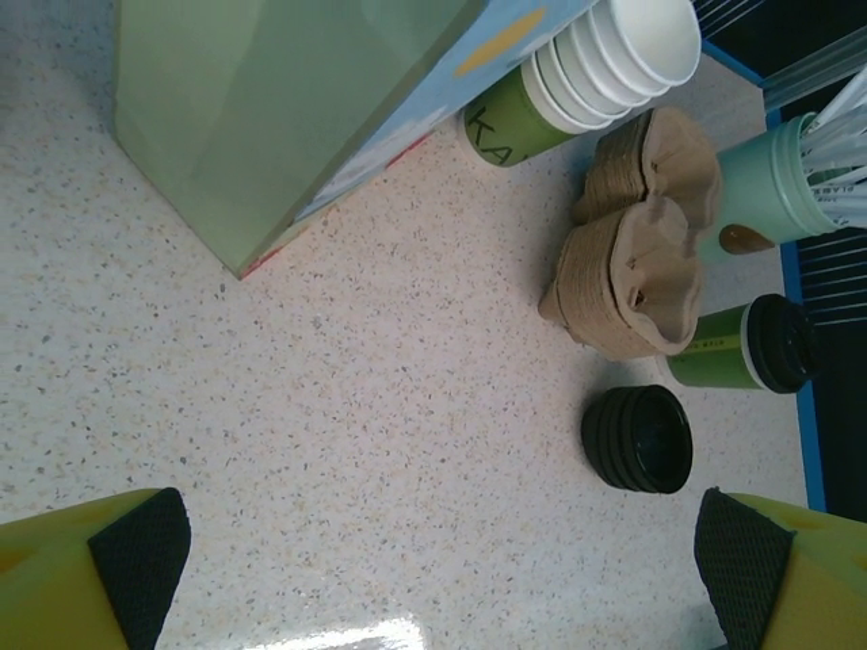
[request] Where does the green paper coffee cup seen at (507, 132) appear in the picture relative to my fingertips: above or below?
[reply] Above
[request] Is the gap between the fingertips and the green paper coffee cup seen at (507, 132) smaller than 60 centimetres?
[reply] Yes
